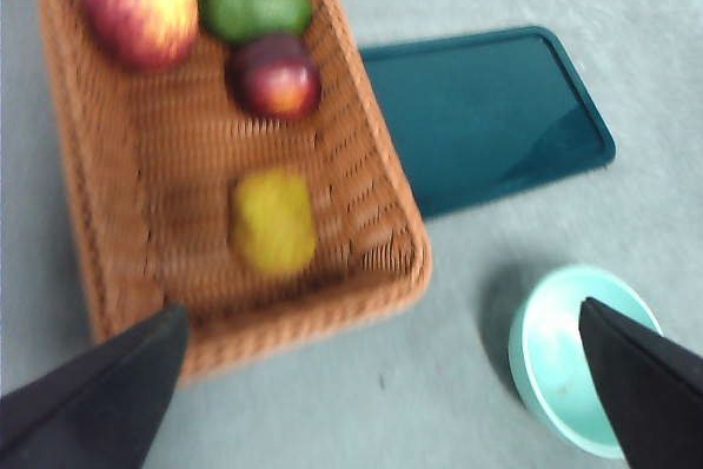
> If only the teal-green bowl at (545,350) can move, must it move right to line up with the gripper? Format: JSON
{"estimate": false}
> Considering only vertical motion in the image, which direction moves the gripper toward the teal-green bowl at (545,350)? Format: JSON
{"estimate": "down"}
